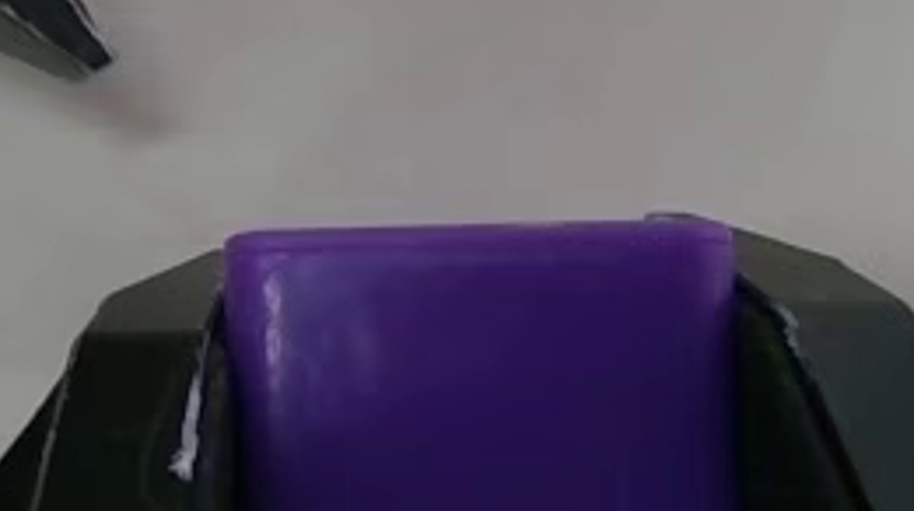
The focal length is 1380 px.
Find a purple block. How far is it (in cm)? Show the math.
Location: (481, 414)
Edges: (242, 498), (732, 483)
Size in the image = sqrt((732 - 242)^2 + (498 - 483)^2) = 490 px
Actual size ≈ 2.8 cm
Depth = focal length * actual size / size in the image = 1380 * 2.8 / 490 = 7.9 cm
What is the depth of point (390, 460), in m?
0.08
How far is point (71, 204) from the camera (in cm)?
10.6
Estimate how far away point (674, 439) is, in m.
0.08
